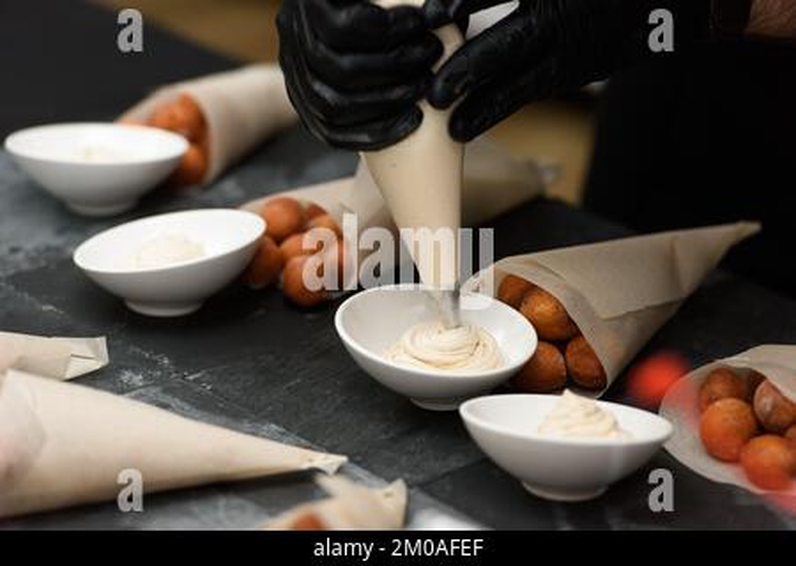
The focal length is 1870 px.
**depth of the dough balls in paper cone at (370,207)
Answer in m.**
Around 1.38 m

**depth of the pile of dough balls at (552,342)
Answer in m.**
Around 1.24 m

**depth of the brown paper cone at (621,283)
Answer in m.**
Around 1.28 m

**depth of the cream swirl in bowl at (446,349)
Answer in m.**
Around 1.19 m

